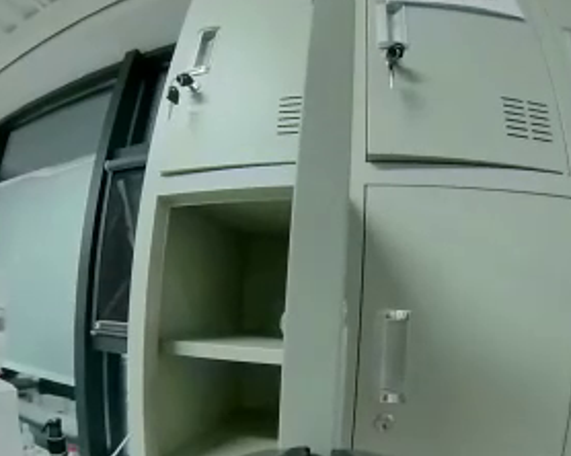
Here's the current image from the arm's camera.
- how far away is the surface at <68, 432> from the camera in this shot
Answer in cm. Answer in JSON.
- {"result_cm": 127}
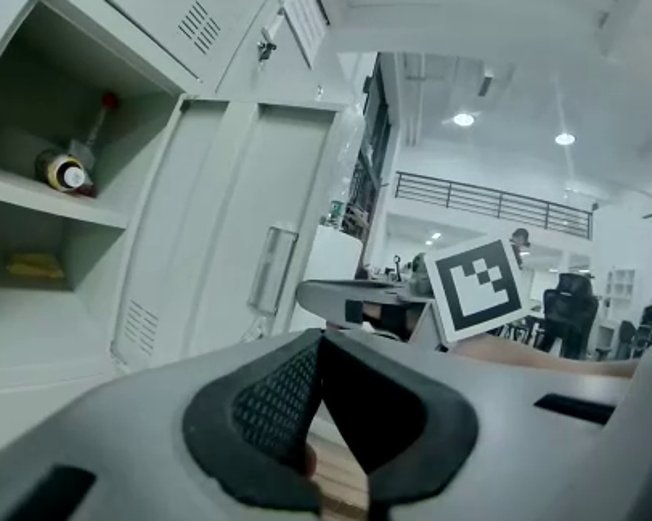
- how far away is the surface at <294, 21> from the camera in this shot
Answer in cm. Answer in JSON.
- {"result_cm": 38}
